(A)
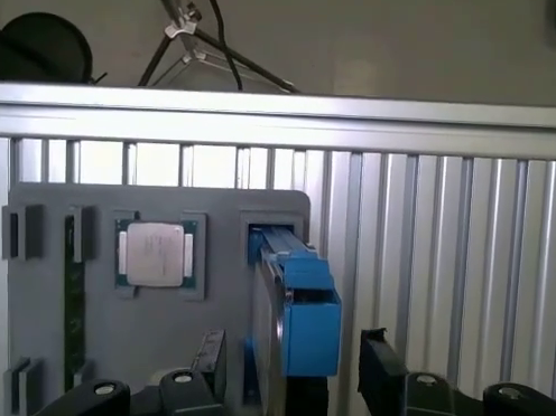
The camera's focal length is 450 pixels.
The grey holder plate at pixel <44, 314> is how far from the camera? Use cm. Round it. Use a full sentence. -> The grey holder plate at pixel <44, 314> has a depth from the camera of 29 cm.
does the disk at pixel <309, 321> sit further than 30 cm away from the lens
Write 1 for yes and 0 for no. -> 0
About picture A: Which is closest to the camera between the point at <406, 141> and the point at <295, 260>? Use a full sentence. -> Between the point at <406, 141> and the point at <295, 260>, the lens is nearest to the point at <295, 260>.
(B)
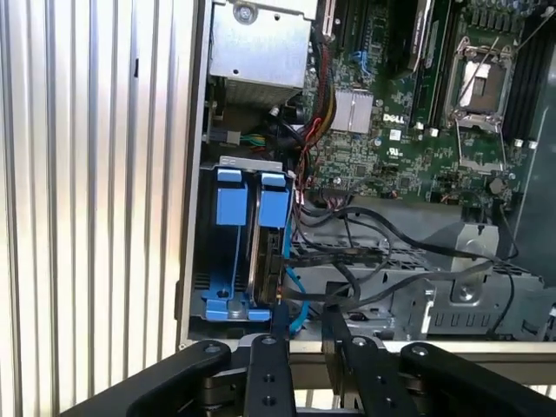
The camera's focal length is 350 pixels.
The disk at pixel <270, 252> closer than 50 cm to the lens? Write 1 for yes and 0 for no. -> 1
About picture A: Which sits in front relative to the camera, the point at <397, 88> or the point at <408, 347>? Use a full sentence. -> Between the point at <397, 88> and the point at <408, 347>, the lens is nearest to the point at <408, 347>.
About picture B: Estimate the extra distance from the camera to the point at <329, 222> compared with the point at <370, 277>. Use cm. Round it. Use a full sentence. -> The distance from the camera to the point at <329, 222> minus the distance to the point at <370, 277> comes out to 8 cm.
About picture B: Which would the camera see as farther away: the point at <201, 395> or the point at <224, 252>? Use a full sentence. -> Of the two, the point at <201, 395> and the point at <224, 252>, the farther is the point at <224, 252>.
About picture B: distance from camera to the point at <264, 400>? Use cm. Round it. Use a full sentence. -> The camera sees the point at <264, 400> at a depth of 8 cm.
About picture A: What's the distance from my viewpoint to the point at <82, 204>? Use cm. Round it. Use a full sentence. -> The point at <82, 204> appears at a camera distance of 29 cm.
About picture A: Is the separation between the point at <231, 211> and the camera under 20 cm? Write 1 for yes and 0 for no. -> 0
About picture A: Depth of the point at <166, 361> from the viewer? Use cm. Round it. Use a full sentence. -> Looking through the camera, the point at <166, 361> is about 30 cm away.
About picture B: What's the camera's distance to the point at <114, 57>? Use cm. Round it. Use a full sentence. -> As far as I can tell, the point at <114, 57> is 36 cm from the camera.
